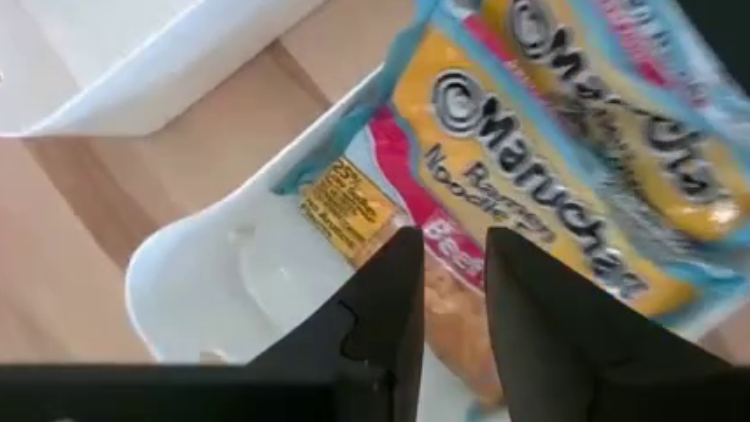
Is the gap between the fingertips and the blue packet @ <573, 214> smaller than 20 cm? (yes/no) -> Yes.
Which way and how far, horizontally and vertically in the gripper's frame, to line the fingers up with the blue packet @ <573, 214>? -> 4.4 cm right, 2.5 cm down.
